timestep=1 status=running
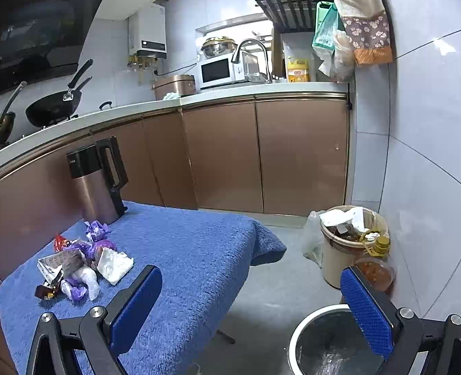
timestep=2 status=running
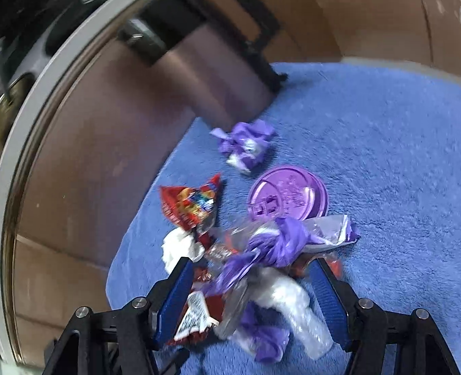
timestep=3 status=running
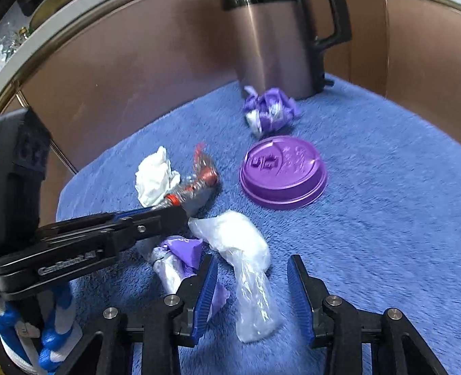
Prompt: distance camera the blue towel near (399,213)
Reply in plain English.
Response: Somewhere near 5.1 inches.

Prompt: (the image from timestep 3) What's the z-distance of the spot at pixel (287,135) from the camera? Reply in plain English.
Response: I'd estimate 9.4 inches.

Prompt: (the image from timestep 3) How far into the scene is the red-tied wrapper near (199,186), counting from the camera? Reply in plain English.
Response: Roughly 7.2 inches.

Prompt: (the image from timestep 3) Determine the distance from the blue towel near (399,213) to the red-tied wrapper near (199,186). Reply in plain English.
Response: They're about 6.9 inches apart.

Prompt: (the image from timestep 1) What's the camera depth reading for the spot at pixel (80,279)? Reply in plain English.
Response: About 11.8 inches from the camera.

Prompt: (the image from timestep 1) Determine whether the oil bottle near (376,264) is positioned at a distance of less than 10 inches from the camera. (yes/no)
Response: no

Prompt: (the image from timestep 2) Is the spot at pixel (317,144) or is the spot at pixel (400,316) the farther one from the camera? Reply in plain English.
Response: The spot at pixel (317,144), by depth.

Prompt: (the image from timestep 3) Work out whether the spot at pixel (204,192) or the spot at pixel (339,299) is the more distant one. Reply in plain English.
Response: That would be the spot at pixel (204,192).

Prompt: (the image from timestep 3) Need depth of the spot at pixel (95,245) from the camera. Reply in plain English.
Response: I'd say 3.3 inches.

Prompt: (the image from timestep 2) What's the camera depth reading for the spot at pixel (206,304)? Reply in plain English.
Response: Around 6.1 inches.

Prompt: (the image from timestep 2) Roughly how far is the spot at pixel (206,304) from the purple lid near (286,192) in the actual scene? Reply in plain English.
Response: I'd say 4.8 inches.

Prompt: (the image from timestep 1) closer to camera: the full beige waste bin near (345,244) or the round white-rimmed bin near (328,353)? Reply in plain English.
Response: The round white-rimmed bin.

